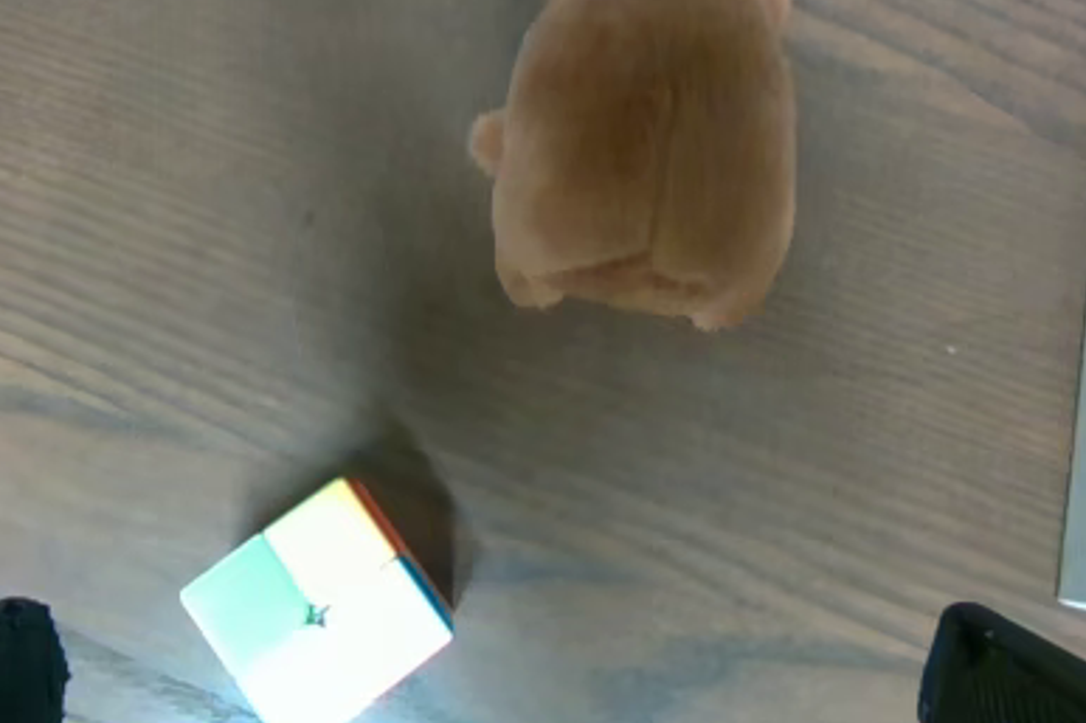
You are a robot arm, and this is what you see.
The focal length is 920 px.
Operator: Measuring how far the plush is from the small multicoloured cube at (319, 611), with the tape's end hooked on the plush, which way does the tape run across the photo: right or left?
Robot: Left.
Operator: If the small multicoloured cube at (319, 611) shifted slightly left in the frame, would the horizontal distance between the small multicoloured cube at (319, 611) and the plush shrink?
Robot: No.
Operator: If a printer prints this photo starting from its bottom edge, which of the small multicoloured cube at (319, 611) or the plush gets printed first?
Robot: The small multicoloured cube.
